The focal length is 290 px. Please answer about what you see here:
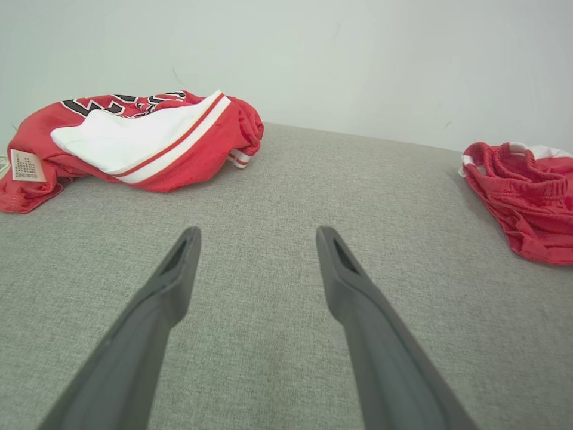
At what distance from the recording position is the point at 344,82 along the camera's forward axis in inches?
22.64

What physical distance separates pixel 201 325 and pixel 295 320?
57 millimetres

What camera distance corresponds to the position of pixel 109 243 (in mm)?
196

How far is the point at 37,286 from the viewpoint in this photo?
0.539 ft

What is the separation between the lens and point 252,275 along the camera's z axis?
19.3 cm

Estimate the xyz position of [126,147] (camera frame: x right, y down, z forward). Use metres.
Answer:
(-0.140, -0.060, 0.237)

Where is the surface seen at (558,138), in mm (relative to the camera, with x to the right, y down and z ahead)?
(542, -152, 612)

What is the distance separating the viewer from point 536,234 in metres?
0.246

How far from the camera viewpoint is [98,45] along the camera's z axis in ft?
1.792

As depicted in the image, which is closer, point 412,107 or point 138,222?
point 138,222

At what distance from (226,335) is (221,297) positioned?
25 millimetres

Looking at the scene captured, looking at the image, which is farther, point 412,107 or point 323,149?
point 412,107

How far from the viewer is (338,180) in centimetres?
29.9

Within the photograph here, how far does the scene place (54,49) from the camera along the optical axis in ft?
1.798

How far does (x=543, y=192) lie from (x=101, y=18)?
0.734 m

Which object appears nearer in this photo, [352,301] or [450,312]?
[352,301]

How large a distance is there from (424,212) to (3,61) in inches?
34.66

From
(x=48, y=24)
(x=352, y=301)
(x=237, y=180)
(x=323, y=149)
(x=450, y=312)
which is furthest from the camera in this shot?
(x=48, y=24)

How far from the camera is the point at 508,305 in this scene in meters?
0.206

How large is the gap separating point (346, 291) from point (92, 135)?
26.5cm

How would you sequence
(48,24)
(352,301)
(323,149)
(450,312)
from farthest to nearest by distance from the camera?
1. (48,24)
2. (323,149)
3. (450,312)
4. (352,301)

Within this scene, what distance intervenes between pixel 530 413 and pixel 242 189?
0.244 metres

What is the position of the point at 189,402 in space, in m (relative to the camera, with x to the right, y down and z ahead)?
(-0.050, 0.096, 0.136)
